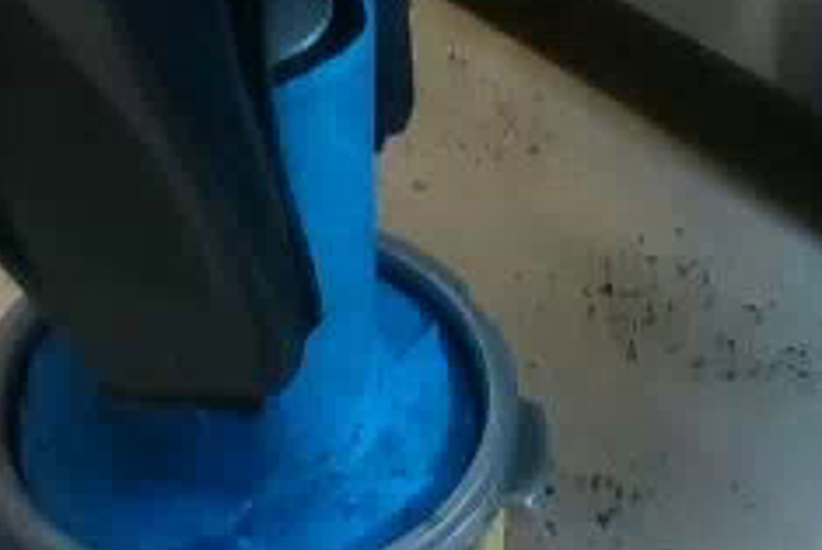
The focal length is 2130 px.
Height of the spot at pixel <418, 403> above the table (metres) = 0.043
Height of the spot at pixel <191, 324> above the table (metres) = 0.079
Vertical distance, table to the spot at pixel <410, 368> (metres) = 0.043
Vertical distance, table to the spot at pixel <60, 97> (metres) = 0.109
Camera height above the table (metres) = 0.223
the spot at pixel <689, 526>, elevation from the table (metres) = 0.000
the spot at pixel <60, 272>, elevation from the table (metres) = 0.083
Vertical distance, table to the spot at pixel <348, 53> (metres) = 0.087
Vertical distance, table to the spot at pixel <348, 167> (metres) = 0.076
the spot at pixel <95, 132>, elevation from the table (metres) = 0.105
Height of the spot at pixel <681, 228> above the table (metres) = 0.000
